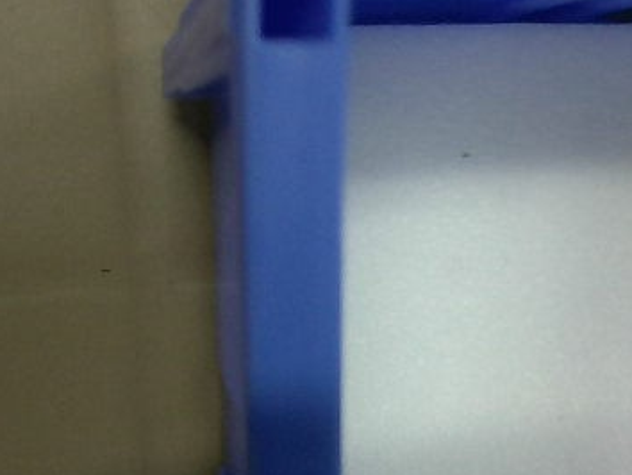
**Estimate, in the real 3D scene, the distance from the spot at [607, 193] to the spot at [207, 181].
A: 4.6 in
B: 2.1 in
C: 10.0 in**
A

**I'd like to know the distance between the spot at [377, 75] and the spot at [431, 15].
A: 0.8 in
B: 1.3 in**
A

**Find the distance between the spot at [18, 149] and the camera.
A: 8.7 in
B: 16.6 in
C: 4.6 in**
A

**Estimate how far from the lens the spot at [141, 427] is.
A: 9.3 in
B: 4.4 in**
A

